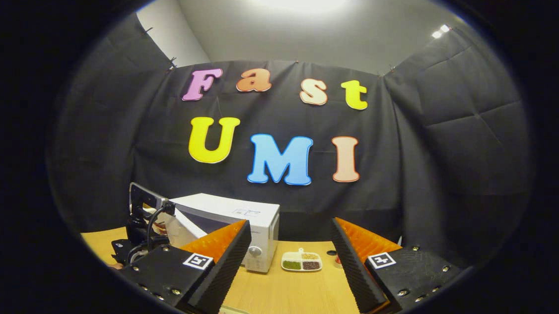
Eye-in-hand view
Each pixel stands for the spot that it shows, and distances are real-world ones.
1. Give me the direct distance from the spot at pixel (359,60) to the spot at pixel (287,45). No need to be exact. Don't use digits.
One hundred eighteen centimetres
2. How far is the spot at pixel (205,52) from the spot at pixel (285,265)? No need to be exact. Don't use digits.
Three hundred thirty-one centimetres
3. Range to the spot at pixel (359,60)? No need to be exact. Don't use digits.
One hundred eighty-five centimetres
4. What's the camera-distance offset of the spot at pixel (205,52) beyond the spot at pixel (406,123)? No need to be exact. Don't use digits.
One hundred thirty centimetres
5. Which is the more distant of the spot at pixel (287,45) and the spot at pixel (305,258)?
The spot at pixel (287,45)
6. Need the closer of the spot at pixel (391,206) and the spot at pixel (285,265) to the camera.
The spot at pixel (285,265)
